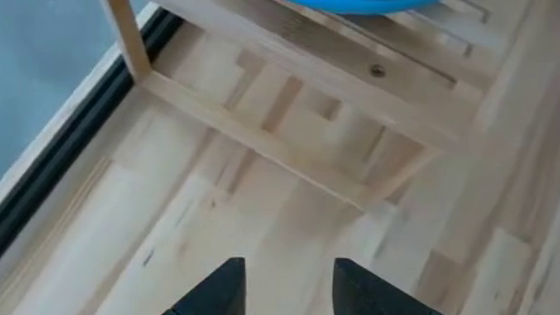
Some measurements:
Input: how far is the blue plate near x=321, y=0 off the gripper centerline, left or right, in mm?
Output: 19 millimeters right.
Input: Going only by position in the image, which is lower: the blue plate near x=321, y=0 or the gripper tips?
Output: The gripper tips.
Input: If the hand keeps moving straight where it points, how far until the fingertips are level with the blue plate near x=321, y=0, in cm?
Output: 11.4 centimeters.
